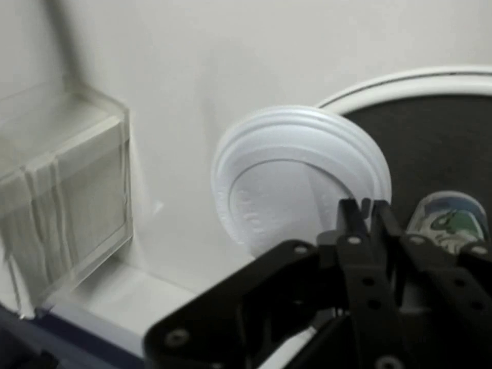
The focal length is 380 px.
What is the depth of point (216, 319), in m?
0.090
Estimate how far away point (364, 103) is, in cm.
32.1
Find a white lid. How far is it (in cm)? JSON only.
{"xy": [299, 160], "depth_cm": 17.2}
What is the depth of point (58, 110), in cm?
46.2
